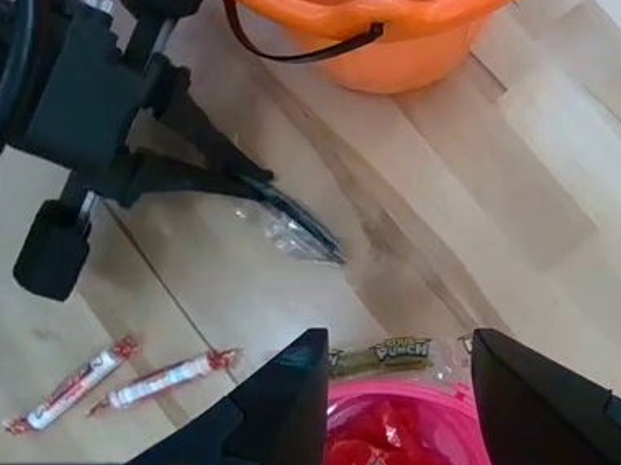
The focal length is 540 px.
Operator: What lateral and vertical jog brings the TCP onto the line toward the orange bucket at 425,35 in meters? Format: JSON Positive means left and up.
Robot: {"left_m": -0.011, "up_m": 0.066}
Operator: Robot, how far forward along the gripper's pointing direction is the orange bucket at 425,35 from your fingertips in meters? Format: JSON
Robot: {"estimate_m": 0.107}
